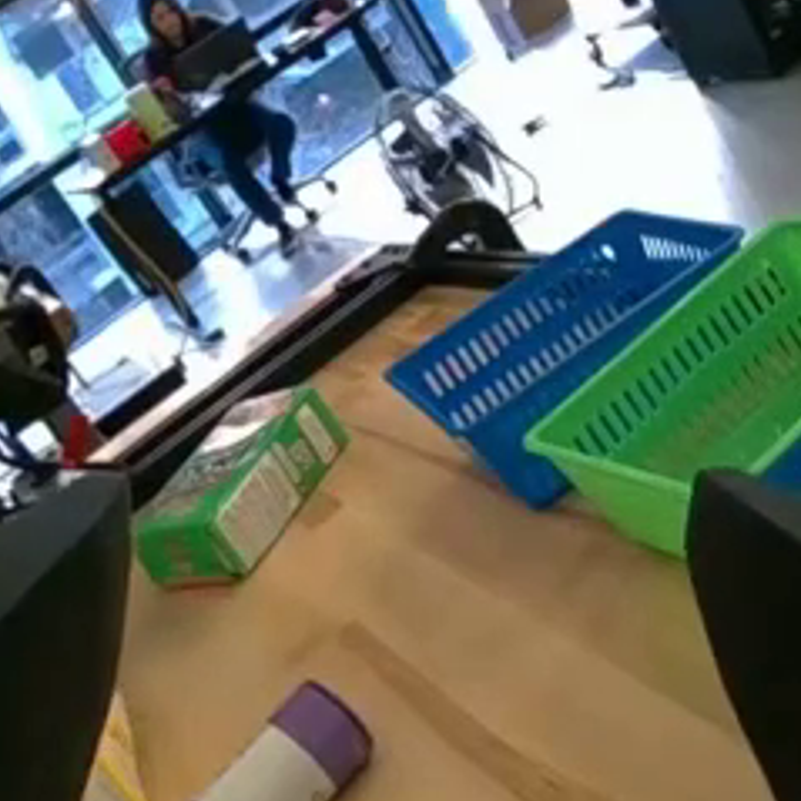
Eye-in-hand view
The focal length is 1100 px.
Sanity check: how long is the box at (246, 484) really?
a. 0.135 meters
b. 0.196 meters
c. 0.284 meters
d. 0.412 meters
a.
